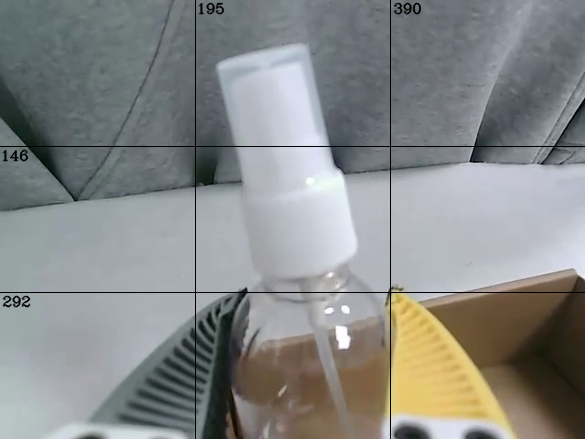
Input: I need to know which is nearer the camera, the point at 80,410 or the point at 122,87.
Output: the point at 80,410
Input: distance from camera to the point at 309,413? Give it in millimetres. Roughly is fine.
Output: 98 millimeters
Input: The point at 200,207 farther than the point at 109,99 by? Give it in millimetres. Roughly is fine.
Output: 58 millimeters
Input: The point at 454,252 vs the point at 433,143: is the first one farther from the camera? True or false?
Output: false
